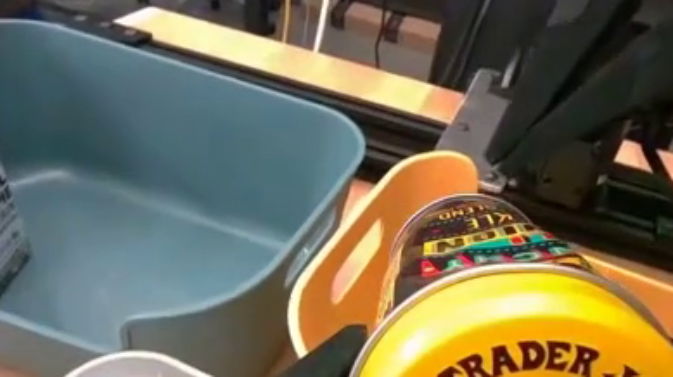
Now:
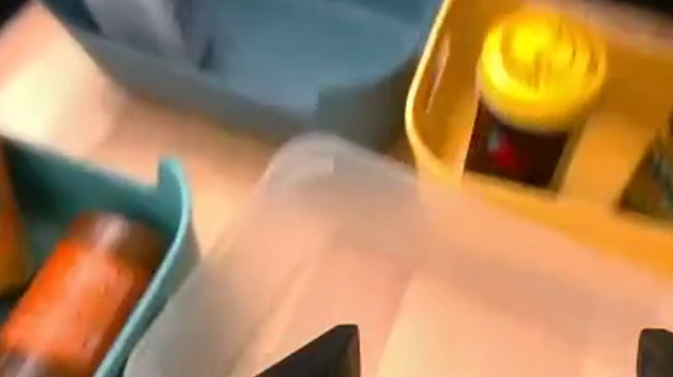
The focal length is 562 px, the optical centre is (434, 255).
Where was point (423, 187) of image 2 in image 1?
out of view
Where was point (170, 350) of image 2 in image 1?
out of view
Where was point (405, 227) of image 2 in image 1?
out of view
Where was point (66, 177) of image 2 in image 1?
out of view
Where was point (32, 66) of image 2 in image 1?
out of view
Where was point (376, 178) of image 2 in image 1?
out of view
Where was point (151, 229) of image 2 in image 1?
out of view
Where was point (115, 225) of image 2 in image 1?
out of view
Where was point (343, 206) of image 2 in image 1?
out of view
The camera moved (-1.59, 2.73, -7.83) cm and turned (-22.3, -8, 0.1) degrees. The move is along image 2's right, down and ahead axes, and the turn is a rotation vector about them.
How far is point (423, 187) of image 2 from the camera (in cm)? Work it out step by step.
Same point in image 1: out of view, so can't triangulate
Depth by eye ≈ 26.6 cm
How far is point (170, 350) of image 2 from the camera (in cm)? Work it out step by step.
Same point in image 1: out of view, so can't triangulate
Depth by eye ≈ 20.3 cm
